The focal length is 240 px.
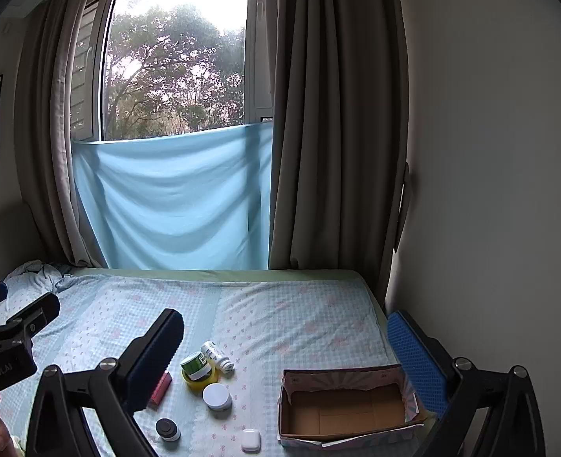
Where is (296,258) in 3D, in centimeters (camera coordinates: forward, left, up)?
(109.4, -7.2, -13.6)

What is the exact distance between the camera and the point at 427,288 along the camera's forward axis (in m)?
0.753

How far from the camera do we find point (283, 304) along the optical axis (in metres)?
0.856

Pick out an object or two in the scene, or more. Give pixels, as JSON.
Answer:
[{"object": "wall", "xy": [500, 210]}]

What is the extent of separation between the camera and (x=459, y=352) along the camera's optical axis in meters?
0.515

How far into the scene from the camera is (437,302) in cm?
67.8

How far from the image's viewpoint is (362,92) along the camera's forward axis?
0.814 m

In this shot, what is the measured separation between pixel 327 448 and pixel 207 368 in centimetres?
36.8

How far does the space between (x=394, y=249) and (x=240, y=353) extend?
2.540 ft

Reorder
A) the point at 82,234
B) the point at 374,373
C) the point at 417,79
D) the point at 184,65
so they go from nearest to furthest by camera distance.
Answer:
the point at 374,373
the point at 417,79
the point at 184,65
the point at 82,234

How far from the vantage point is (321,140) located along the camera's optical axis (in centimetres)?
89.4

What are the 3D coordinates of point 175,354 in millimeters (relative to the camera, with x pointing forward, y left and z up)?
(633, 332, -390)

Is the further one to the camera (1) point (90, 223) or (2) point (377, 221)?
(1) point (90, 223)

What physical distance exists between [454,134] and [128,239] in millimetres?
1623

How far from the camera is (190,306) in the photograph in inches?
33.22

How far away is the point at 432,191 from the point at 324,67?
2.017ft

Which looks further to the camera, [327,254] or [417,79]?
[327,254]

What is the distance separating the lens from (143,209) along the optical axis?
1176mm
